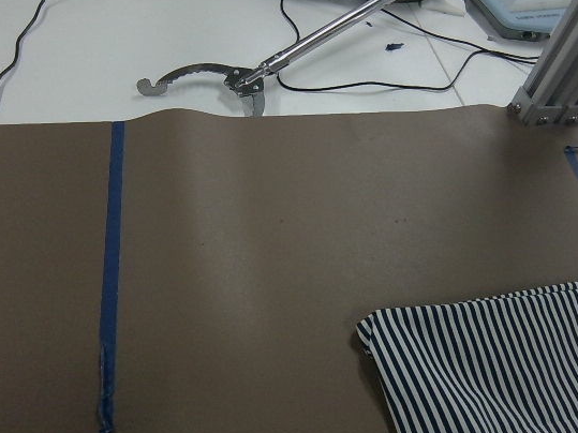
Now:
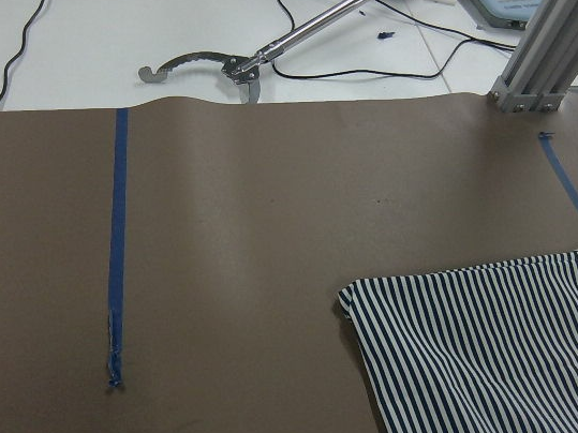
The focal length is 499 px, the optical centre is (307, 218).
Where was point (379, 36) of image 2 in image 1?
[387, 48]
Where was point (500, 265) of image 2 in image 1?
[534, 292]
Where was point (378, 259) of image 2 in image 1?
[398, 286]
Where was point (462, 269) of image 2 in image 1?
[493, 297]
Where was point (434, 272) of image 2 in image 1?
[463, 301]
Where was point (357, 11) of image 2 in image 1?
[364, 22]
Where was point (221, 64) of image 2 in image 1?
[224, 76]
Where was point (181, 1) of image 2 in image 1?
[182, 12]
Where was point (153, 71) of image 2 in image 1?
[153, 83]
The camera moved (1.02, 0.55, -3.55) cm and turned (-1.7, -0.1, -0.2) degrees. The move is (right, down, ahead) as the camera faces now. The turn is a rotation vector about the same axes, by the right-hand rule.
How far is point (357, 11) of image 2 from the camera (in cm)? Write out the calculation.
Match in image 1: (364, 22)
Lens distortion: small
Corrected for the turn = (364, 22) rotated by (1.7, 0.1, 0.2) degrees = (366, 5)
Disparity in x = 366 - 357 = 9 px, too small to triangulate
Depth ≈ 77.6 cm
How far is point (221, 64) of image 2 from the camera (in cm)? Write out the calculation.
Match in image 1: (224, 76)
Lens distortion: small
Corrected for the turn = (224, 76) rotated by (1.7, 0.1, 0.2) degrees = (225, 60)
Disparity in x = 225 - 221 = 4 px, too small to triangulate
Depth ≈ 65.8 cm
